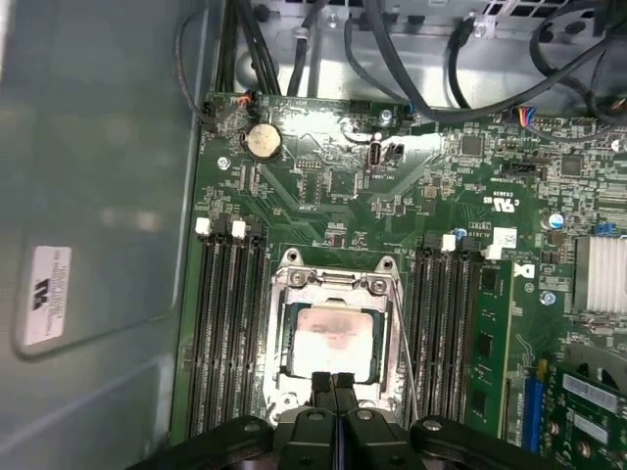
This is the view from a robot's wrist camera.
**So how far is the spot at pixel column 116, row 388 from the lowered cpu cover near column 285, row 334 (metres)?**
0.090

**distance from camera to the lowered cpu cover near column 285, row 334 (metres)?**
0.224

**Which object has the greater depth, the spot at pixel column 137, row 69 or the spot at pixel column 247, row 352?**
spot at pixel column 247, row 352

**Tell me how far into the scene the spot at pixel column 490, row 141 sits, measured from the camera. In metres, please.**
0.228

